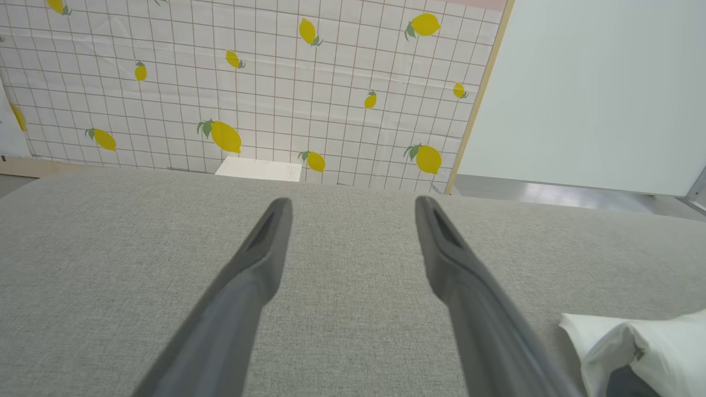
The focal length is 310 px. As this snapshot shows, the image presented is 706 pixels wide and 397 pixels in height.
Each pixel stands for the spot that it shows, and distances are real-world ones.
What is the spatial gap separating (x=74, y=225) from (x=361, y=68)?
648mm

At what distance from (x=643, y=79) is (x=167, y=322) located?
54.20 inches

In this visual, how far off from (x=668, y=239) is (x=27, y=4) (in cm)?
126.2

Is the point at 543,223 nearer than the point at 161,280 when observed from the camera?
No

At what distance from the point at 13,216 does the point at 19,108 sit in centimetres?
74.9

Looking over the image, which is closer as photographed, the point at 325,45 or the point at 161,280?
the point at 161,280

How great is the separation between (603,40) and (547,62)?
0.170 m

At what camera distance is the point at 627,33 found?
90.0 cm

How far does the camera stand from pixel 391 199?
1.255 feet

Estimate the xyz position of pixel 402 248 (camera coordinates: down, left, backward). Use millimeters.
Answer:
(48, -46, -306)

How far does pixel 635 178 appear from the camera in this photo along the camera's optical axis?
1176mm

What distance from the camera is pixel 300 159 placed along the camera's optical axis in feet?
2.862

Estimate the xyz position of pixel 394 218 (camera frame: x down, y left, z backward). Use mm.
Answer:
(21, -45, -350)

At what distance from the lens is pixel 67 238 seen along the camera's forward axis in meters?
0.260

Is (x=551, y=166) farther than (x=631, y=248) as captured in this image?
Yes

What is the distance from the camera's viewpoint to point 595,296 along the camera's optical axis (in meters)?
0.288

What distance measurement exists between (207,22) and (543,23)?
0.892 m

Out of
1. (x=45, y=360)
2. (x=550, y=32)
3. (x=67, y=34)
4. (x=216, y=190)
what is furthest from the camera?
(x=550, y=32)

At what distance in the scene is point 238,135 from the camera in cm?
82.1

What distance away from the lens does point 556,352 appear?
0.756 ft

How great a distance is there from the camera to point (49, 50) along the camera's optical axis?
67.1 centimetres

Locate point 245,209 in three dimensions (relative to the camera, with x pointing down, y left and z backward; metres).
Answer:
(0.011, 0.114, -0.330)

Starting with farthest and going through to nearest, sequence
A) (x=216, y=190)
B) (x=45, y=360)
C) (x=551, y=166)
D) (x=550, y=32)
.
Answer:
(x=551, y=166) > (x=550, y=32) > (x=216, y=190) > (x=45, y=360)
